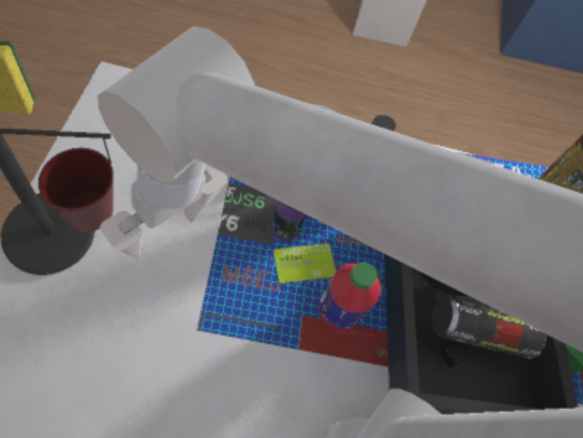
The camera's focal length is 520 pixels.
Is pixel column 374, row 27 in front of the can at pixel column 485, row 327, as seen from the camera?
no
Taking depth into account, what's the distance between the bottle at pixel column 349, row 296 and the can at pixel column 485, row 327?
around 173 mm
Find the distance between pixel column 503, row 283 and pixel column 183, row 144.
around 193 mm
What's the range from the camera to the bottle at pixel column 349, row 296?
around 662 mm
